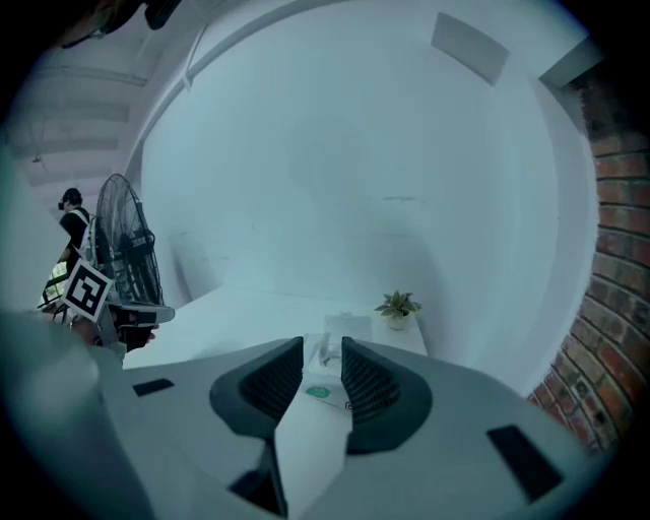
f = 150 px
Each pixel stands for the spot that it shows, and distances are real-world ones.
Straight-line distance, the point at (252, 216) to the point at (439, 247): 581 millimeters.
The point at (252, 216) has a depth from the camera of 495 millimeters.
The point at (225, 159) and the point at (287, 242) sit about 423 millimeters from each other.
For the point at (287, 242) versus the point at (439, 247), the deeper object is the point at (287, 242).
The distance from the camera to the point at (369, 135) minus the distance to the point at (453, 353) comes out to -62 millimeters.
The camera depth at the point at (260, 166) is 435 millimeters.
